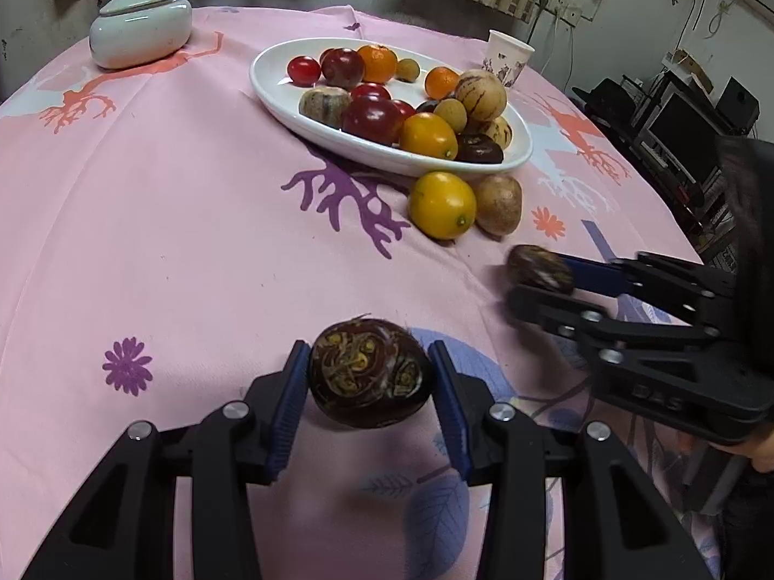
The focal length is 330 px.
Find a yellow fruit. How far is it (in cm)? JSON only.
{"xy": [441, 198], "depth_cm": 17.3}
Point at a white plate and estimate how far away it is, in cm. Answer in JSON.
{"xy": [269, 73], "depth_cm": 24.7}
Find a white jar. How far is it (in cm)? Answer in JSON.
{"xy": [143, 24], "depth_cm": 23.0}
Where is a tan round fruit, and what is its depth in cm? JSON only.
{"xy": [498, 193], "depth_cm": 19.4}
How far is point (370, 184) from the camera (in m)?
0.206
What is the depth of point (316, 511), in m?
0.097
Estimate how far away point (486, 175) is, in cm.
20.2
